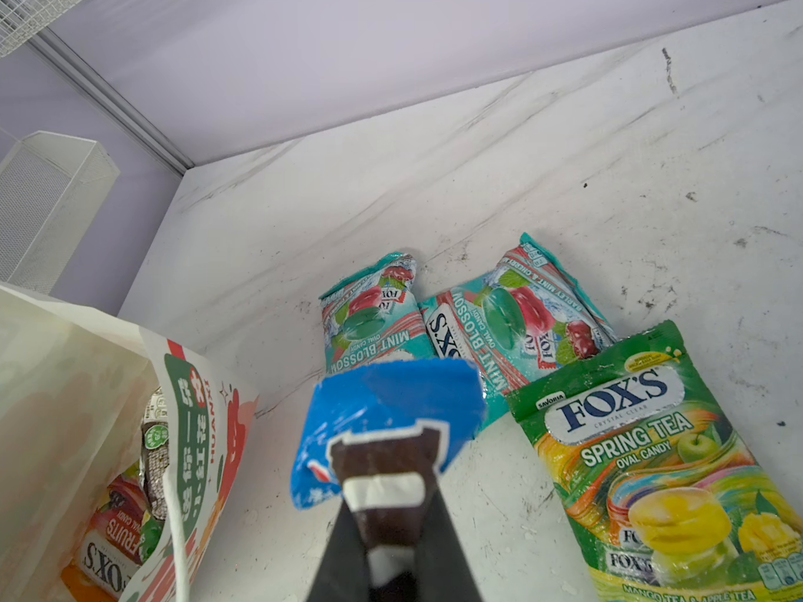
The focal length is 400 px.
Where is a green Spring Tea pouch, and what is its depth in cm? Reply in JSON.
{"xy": [675, 476], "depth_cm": 25.2}
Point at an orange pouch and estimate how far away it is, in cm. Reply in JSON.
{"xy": [119, 538], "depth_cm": 35.4}
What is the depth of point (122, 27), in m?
0.619
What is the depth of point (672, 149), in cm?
39.3
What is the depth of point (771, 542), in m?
0.225
